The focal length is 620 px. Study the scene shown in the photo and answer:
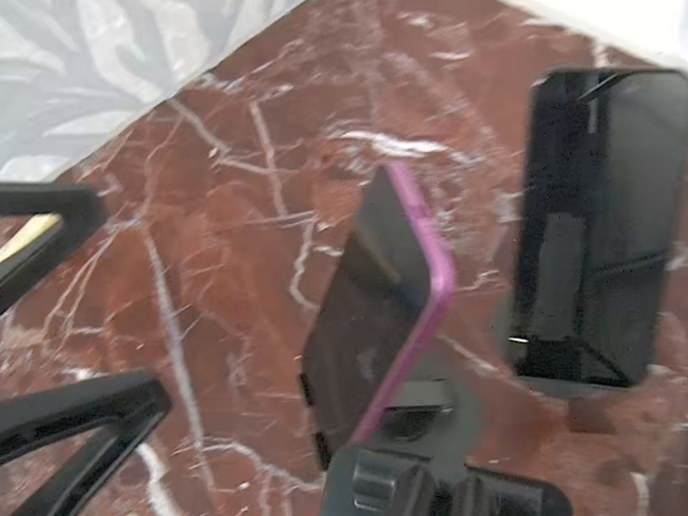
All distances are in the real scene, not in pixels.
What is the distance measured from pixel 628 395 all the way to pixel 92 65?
0.556 m

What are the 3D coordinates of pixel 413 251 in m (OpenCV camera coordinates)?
(0.027, -0.002, 0.238)

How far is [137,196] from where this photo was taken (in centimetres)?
52.9

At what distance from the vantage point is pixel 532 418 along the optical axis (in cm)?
34.9

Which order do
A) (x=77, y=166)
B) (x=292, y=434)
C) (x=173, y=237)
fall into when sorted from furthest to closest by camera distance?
(x=77, y=166) → (x=173, y=237) → (x=292, y=434)

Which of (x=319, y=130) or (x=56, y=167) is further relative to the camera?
(x=56, y=167)

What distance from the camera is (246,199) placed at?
50.1 cm

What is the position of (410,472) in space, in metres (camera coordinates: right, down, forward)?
(0.016, 0.048, 0.145)

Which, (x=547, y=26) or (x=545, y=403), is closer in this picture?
(x=545, y=403)

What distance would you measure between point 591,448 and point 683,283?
0.122 metres

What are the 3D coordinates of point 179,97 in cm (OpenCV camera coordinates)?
(-15.4, -13.9, 59.9)

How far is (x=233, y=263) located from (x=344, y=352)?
0.190 m

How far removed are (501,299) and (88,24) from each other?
0.464 m

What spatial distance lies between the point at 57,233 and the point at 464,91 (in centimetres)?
38.1

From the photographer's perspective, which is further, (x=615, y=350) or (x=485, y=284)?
(x=485, y=284)

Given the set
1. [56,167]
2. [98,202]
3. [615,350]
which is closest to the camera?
[98,202]

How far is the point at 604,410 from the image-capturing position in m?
0.343

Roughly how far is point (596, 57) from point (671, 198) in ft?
0.890

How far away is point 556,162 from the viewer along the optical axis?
294 mm

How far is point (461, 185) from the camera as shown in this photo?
465 millimetres

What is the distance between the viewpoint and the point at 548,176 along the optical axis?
0.296 meters

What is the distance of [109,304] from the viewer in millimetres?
465

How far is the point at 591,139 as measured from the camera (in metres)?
0.286
